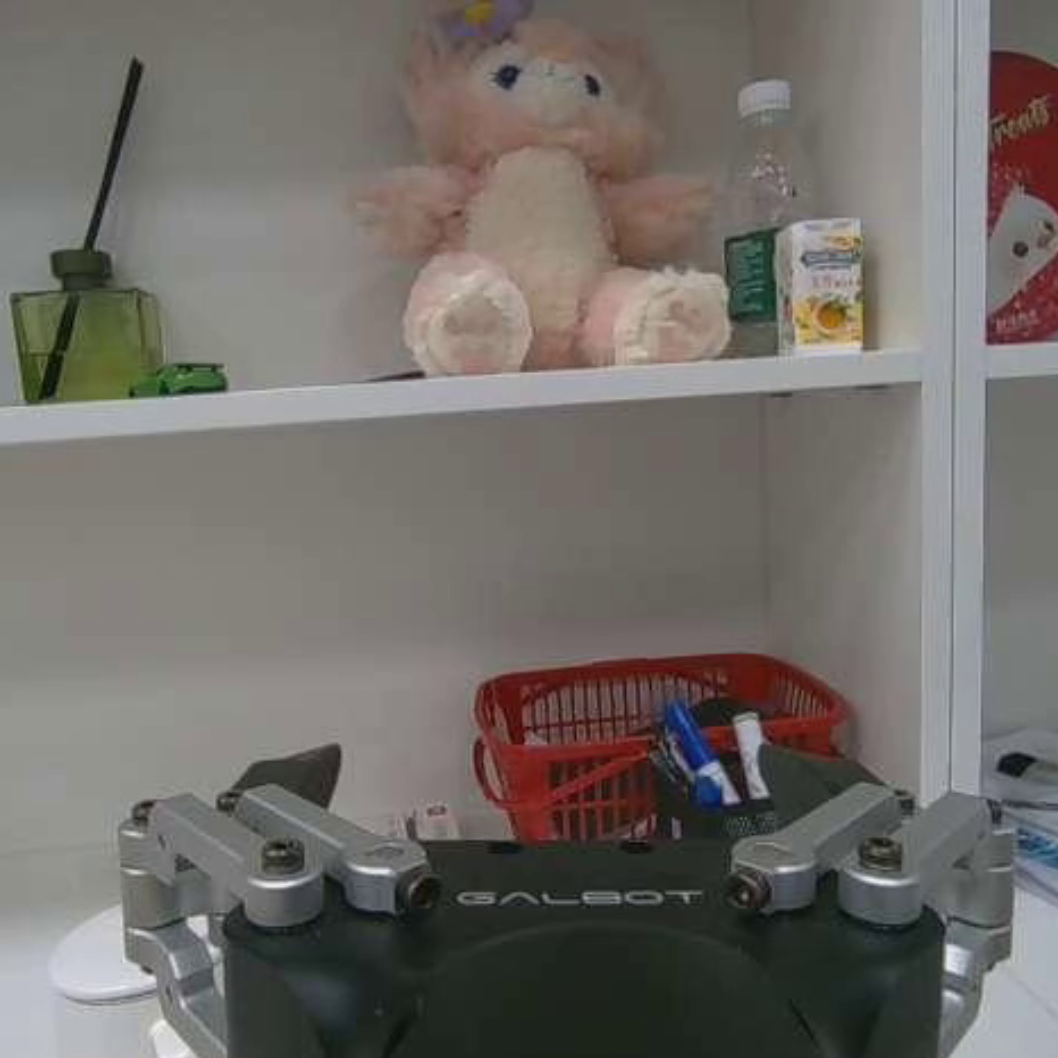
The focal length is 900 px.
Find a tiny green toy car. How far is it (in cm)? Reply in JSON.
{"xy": [196, 375], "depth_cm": 53.0}
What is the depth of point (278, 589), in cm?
71.4
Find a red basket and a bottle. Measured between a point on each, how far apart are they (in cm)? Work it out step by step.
Red basket: pixel (600, 793), depth ≈ 57.7 cm
Bottle: pixel (766, 194), depth ≈ 56.8 cm
Difference across the image ≈ 39.8 cm
Depth difference = 57.7 - 56.8 = 0.9 cm
Straight-line distance = sqrt(difference across the image^2 + depth difference^2) = sqrt(39.8^2 + 0.9^2) = 39.8 cm
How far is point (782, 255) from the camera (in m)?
0.540
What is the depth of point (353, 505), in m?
0.711
